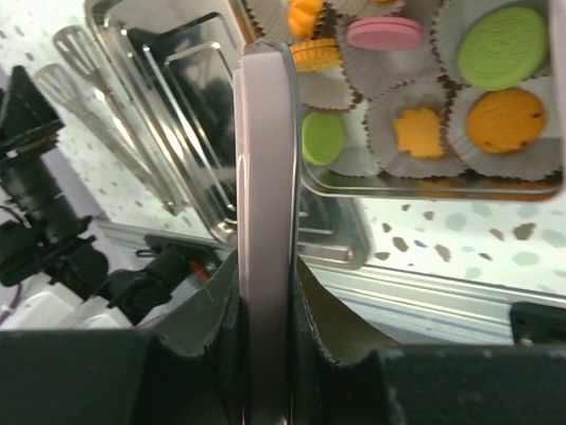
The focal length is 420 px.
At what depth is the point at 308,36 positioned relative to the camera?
27.7cm

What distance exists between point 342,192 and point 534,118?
0.136 meters

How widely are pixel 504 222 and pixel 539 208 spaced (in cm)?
2.9

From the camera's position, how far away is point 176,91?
17.81 inches

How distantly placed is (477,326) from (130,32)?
462 millimetres

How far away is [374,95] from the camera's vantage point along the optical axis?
0.282m

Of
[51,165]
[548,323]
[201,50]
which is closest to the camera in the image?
[548,323]

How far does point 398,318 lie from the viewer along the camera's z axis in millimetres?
473

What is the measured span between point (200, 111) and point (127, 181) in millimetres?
285

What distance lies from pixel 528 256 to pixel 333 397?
33.4 centimetres

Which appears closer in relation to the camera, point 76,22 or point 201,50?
point 201,50

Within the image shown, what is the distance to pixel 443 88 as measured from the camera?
27.1 cm

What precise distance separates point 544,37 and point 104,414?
25.2 cm

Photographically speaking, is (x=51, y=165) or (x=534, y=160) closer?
(x=534, y=160)

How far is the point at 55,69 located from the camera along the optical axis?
57.0 cm

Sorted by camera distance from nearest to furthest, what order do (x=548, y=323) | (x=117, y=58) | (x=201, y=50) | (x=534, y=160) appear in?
(x=534, y=160), (x=548, y=323), (x=201, y=50), (x=117, y=58)

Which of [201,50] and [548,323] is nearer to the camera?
[548,323]

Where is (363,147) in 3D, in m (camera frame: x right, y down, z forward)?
(0.065, -0.053, 0.341)

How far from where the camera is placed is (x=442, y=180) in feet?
0.957

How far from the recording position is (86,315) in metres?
0.580

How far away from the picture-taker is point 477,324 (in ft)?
1.329

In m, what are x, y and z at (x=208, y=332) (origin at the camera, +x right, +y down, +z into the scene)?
(-0.014, 0.022, 0.077)

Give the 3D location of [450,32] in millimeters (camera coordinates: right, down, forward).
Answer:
(94, -101, 235)
